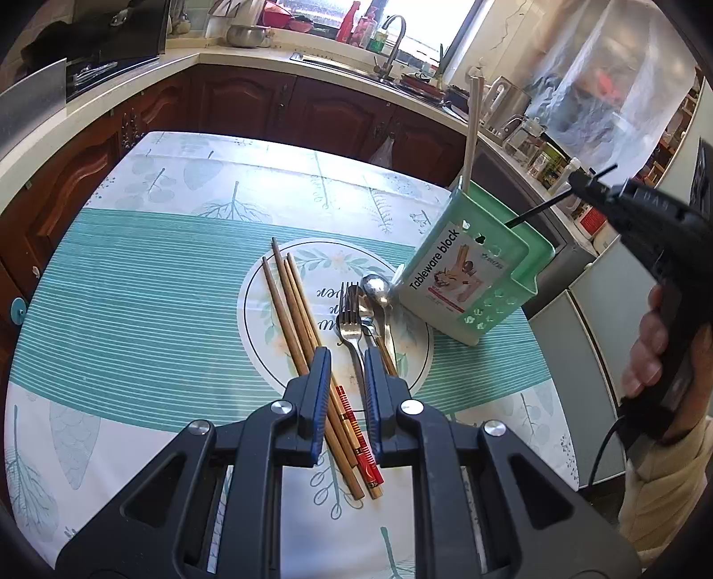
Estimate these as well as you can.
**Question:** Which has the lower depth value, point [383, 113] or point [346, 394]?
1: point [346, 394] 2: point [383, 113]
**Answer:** 1

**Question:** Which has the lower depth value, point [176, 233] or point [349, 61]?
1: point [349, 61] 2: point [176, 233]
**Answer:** 2

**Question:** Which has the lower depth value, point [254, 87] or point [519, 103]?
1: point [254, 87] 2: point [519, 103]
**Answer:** 1

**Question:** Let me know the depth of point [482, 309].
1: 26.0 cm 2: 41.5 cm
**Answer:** 1

